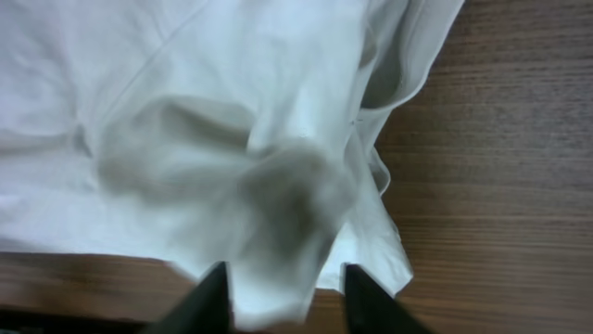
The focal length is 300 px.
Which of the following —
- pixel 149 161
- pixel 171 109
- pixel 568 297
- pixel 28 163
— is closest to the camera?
pixel 171 109

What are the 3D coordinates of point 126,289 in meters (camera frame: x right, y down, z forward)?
(-0.189, 0.139, 0.338)

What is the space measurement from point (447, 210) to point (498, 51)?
9.7 centimetres

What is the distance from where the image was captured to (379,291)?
0.234 ft

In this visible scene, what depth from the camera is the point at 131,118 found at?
0.512ft

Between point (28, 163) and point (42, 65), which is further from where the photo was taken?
point (28, 163)

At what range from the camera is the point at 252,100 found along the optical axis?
132mm

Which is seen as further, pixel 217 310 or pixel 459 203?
pixel 459 203

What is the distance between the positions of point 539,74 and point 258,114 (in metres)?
0.12

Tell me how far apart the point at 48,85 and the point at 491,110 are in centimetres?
22.3

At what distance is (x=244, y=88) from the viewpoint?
0.13 m

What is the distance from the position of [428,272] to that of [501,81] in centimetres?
15.5

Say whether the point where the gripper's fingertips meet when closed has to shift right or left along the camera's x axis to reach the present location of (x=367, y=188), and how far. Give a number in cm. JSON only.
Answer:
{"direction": "right", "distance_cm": 3.6}

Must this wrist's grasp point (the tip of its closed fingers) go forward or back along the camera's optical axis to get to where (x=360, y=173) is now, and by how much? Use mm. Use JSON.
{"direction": "forward", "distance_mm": 48}

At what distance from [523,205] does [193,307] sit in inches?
7.42

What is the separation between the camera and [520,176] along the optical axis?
0.523ft

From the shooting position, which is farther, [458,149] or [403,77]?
[458,149]

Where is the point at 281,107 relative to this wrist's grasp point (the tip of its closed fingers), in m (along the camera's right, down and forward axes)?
(-0.005, -0.059, 0.030)

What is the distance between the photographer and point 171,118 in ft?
0.49

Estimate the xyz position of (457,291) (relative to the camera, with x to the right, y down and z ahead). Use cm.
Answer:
(13.1, 10.1, 23.9)

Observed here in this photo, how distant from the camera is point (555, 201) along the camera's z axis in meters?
0.17

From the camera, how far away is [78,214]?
0.747ft

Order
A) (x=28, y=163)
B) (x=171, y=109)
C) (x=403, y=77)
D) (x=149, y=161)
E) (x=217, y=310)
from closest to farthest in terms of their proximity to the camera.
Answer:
(x=217, y=310) < (x=403, y=77) < (x=171, y=109) < (x=149, y=161) < (x=28, y=163)

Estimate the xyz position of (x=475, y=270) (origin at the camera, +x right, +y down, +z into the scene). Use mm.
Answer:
(133, 76, 217)

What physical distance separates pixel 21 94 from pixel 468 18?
223 mm

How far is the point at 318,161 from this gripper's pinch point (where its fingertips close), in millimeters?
53

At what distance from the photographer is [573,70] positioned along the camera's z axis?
0.398 ft
